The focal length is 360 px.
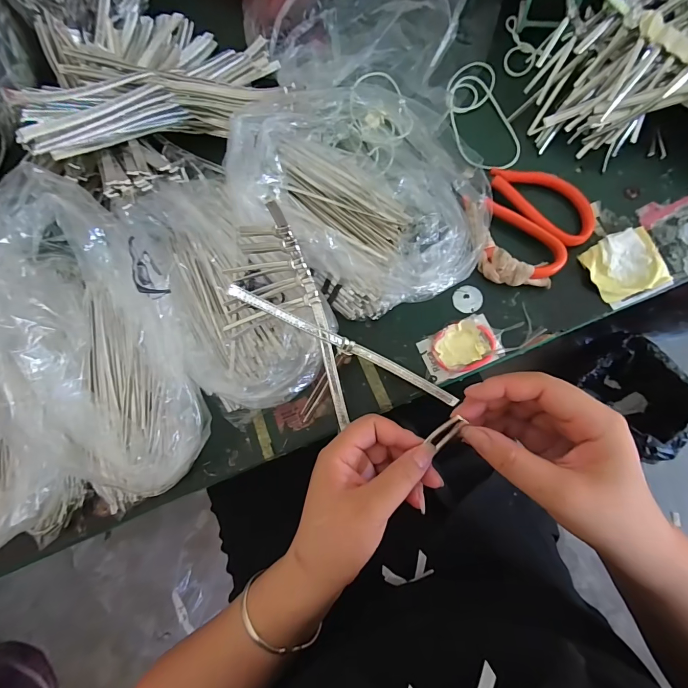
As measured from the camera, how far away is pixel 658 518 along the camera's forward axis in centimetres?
21.0

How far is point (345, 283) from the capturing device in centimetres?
30.5

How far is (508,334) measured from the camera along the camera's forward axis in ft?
1.00

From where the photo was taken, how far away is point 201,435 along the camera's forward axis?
293 millimetres

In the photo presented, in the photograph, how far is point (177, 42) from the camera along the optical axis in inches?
15.20

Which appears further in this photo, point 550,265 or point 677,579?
point 550,265

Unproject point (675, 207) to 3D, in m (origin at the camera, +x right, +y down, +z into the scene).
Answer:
(0.275, -0.113, 0.301)

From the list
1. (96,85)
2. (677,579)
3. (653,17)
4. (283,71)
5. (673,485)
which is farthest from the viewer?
(673,485)

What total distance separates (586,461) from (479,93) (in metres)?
0.33

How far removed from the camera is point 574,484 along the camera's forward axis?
206 mm

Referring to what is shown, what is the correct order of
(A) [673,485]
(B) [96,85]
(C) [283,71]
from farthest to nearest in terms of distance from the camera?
(A) [673,485], (C) [283,71], (B) [96,85]

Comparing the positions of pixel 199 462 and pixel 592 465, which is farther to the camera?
pixel 199 462

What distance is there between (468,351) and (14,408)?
0.35m

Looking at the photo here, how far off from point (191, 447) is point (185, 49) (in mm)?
411

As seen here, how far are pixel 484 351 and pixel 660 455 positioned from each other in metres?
0.69

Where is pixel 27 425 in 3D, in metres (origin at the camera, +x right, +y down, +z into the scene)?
(-0.242, 0.062, 0.277)

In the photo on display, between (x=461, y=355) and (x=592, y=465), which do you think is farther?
(x=461, y=355)

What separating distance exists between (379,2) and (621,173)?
273mm

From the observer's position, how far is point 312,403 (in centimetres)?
31.3

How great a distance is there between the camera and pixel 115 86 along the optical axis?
1.057 feet

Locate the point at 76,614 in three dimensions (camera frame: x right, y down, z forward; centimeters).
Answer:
(-72.8, 73.6, 98.6)

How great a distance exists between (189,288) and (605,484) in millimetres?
340

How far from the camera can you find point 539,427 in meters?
0.25
